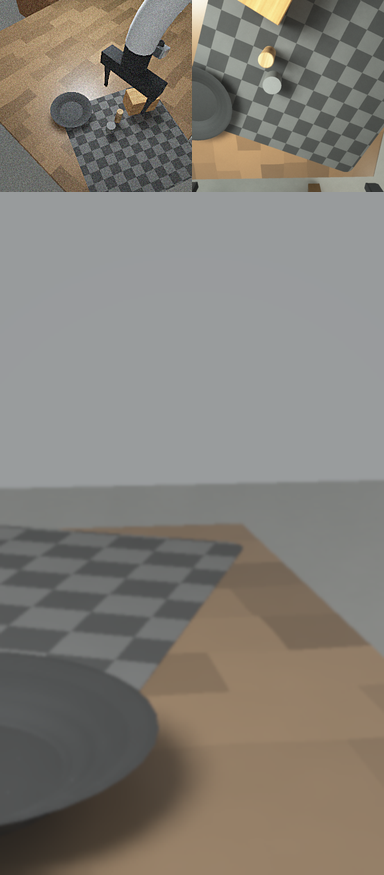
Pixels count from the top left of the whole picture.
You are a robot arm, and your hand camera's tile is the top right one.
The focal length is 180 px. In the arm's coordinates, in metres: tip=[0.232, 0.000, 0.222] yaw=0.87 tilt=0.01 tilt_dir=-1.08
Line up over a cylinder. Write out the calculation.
Cylinder: at (272, 82)
Going straight down, the gripper lands at: (282, 82)
Error right in the picture ≈ -0.016 m
Error up in the picture ≈ 0.011 m
Picture right, in the arm's axes = (cos(yaw), sin(yaw)) = (cos(0.87), sin(0.87)) = (0.645, 0.764)
Picture up, in the arm's axes = (-sin(yaw), cos(yaw)) = (-0.764, 0.645)
Move = error right × picture right + error up × picture up = -0.016 × (0.645, 0.764) + 0.011 × (-0.764, 0.645) = (-0.019, -0.005) m
Target = tip + move = (0.232, 0.000) + (-0.019, -0.005) = (0.213, -0.005) m
Length of the move = √((-0.019)² + (-0.005)²) = 0.01965 m
Already lined up (within 0.02 m)? 0.01965 < 0.02, so yes
